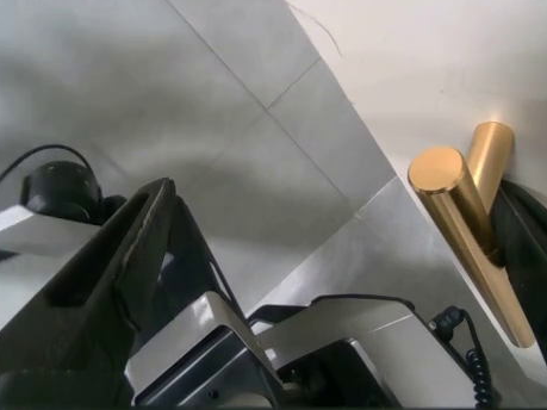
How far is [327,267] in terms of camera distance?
3.553 feet

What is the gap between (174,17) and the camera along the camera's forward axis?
2.218 feet

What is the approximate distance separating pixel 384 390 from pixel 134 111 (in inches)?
26.12

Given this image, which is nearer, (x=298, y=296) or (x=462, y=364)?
(x=462, y=364)

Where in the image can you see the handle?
(473, 236)

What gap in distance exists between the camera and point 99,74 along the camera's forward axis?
0.68 metres

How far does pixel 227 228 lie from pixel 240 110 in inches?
11.64

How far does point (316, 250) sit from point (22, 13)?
83.5 centimetres

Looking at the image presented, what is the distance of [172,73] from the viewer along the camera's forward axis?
72.3cm

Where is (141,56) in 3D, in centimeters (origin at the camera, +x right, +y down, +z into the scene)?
(-22.6, -25.7, 68.8)

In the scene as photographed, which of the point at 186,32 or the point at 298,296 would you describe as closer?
the point at 186,32

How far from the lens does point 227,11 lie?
0.70 meters

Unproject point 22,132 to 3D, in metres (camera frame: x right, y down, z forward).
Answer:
(-0.415, -0.120, 0.674)

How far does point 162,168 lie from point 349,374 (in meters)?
0.53

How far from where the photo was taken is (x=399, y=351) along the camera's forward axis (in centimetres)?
66.2

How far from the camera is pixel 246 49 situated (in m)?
0.75

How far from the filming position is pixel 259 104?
32.37 inches
